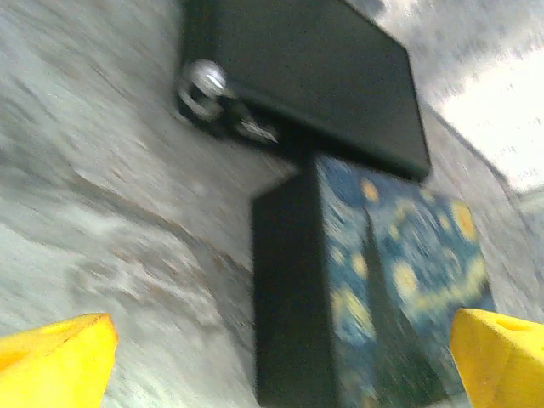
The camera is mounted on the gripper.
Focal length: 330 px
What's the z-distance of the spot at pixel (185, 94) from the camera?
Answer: About 0.248 meters.
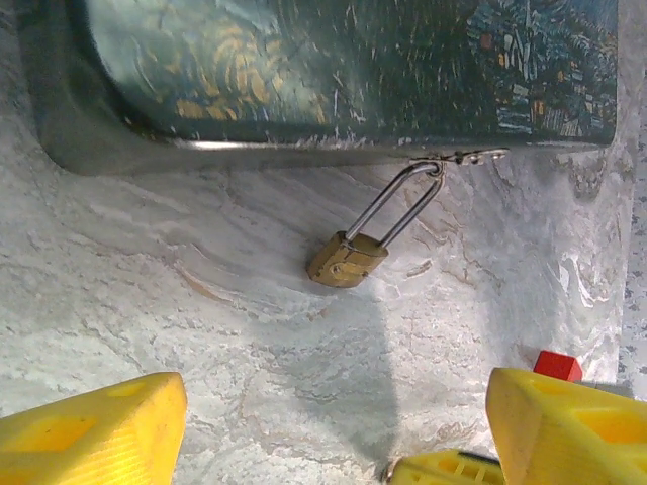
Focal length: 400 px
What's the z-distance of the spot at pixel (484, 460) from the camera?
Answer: About 0.188 meters.
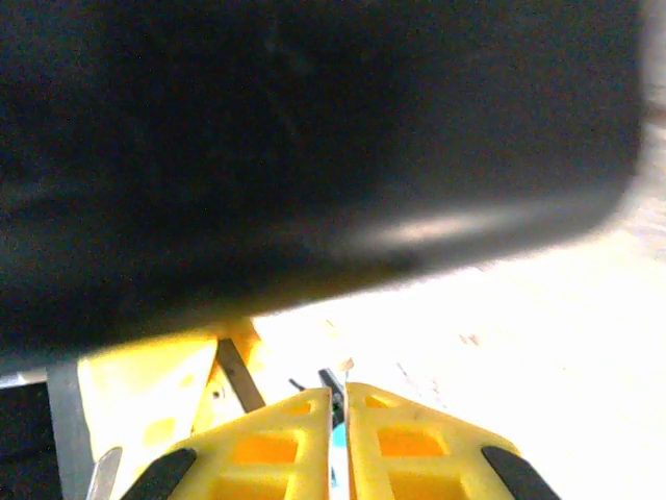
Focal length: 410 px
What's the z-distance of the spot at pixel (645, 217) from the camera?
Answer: About 0.066 meters.
